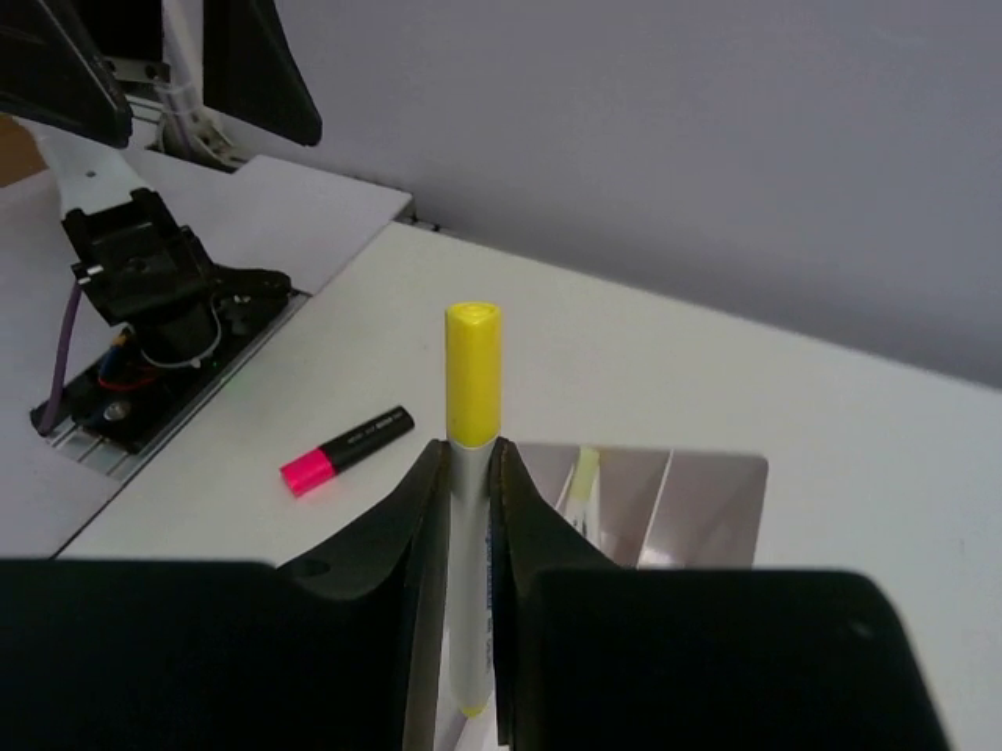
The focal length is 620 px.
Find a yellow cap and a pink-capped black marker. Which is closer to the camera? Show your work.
Yellow cap: at (475, 373), depth ≈ 13.0 cm
Pink-capped black marker: at (345, 448), depth ≈ 46.0 cm
Comparison: 13.0 < 46.0
Closer: yellow cap
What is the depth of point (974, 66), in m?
0.41
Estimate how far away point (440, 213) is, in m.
0.71
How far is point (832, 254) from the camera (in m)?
0.54
